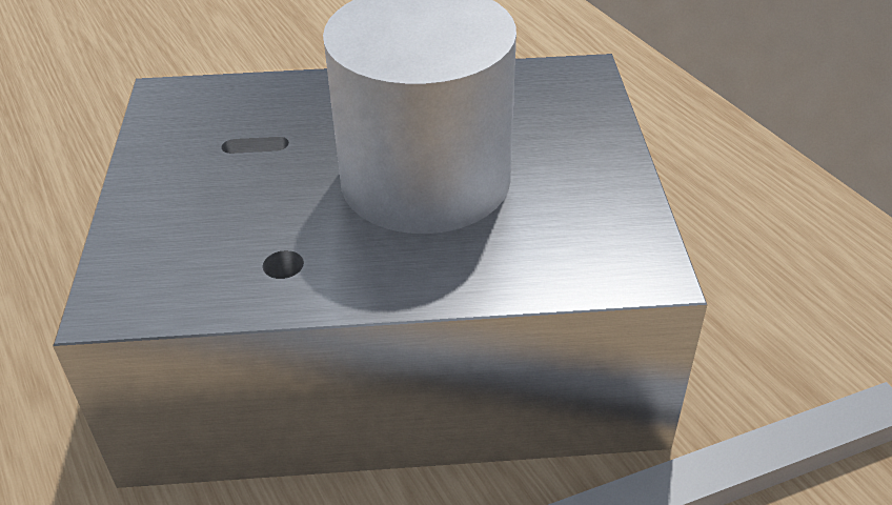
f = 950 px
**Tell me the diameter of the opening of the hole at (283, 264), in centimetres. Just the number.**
1.2

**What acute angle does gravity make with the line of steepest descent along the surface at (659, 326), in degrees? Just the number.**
0

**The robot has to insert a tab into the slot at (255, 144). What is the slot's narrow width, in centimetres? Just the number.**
0.8

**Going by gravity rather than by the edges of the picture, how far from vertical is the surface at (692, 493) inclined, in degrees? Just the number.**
89

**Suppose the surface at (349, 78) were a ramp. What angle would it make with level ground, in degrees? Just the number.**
90

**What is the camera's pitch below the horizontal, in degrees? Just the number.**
43

